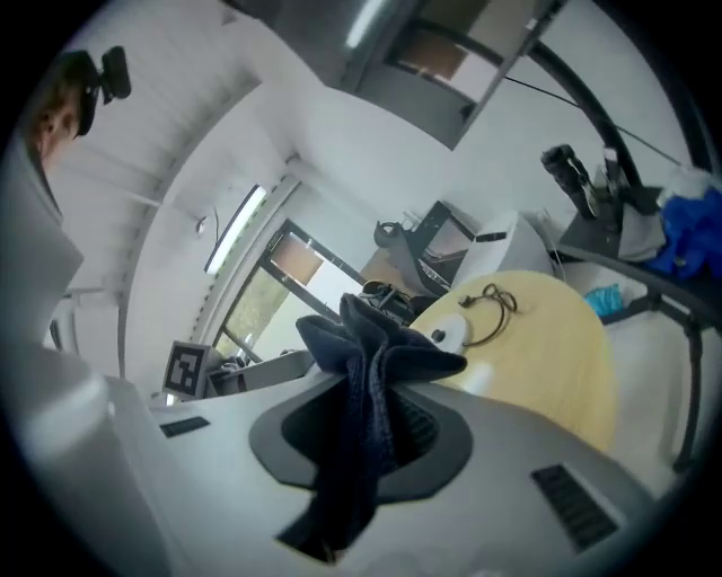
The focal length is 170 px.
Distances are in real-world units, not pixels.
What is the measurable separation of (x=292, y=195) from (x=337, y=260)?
4.405 ft

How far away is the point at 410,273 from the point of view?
1.174 m

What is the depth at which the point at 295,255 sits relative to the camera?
2779 millimetres

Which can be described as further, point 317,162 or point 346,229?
point 346,229

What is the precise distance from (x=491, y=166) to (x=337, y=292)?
258.7 centimetres

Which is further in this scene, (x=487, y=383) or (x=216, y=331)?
(x=216, y=331)

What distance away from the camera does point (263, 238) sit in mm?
2495

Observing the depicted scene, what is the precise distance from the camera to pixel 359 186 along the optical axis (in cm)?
181.5

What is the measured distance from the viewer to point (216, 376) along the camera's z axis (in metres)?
0.125

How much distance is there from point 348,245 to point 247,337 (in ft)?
8.577

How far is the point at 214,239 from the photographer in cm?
188.6

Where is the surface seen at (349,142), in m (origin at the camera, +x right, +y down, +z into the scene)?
(-0.119, -1.210, 1.192)

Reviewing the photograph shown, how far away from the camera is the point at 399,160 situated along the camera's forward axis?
106.1cm

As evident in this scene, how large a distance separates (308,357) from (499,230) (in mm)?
1081

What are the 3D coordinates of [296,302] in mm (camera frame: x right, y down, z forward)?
(-1172, 320, 2836)

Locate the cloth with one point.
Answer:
(367, 372)

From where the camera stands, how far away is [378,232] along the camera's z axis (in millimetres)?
1156

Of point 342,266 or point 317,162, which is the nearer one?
point 317,162
